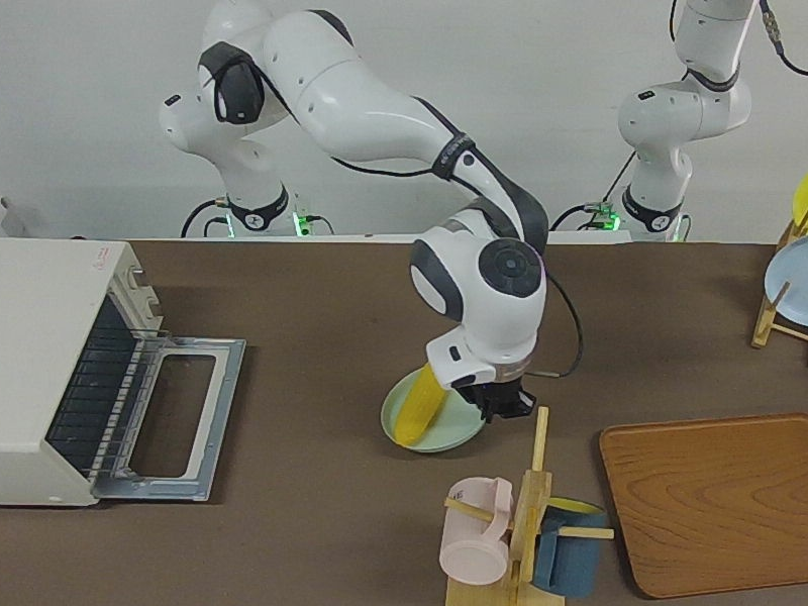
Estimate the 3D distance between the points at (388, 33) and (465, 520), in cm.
128.6
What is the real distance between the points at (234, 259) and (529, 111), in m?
0.938
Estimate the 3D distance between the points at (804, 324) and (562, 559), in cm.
74.0
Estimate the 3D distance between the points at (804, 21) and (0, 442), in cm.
186.8
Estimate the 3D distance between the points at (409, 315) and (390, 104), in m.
0.456
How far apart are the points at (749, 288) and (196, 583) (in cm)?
107.1
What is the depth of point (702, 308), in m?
1.152
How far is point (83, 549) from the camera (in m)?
0.876
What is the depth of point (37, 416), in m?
0.764
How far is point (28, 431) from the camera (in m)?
0.754
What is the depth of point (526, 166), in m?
1.855
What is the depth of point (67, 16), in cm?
144.5
